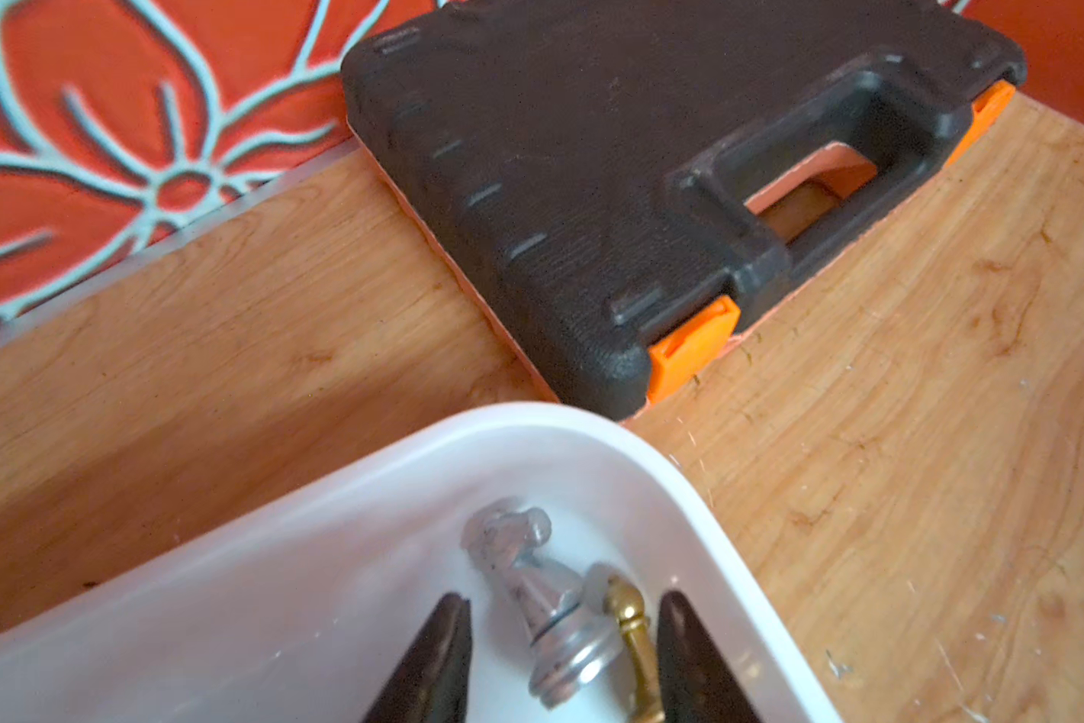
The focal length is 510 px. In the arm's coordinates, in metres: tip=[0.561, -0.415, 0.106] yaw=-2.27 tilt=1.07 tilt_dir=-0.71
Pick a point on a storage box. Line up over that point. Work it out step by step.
Storage box: pixel (652, 463)
Where the gripper would land: (556, 643)
Gap right in the picture ≈ 0.023 m
Gap up in the picture ≈ 0.033 m
Picture right, in the arm's axes = (cos(yaw), sin(yaw)) = (cos(-2.27), sin(-2.27)) = (-0.644, -0.765)
Picture up, in the arm's axes = (-sin(yaw), cos(yaw)) = (0.765, -0.644)
Move = gap right × picture right + gap up × picture up = 0.023 × (-0.644, -0.765) + 0.033 × (0.765, -0.644) = (0.010, -0.039) m
Goal = tip + move = (0.561, -0.415) + (0.010, -0.039) = (0.571, -0.454) m
Length of the move = √(0.010² + (-0.039)²) = 0.040 m
Lined up before the move (within 0.02 m)? 0.040 ≥ 0.02, so no
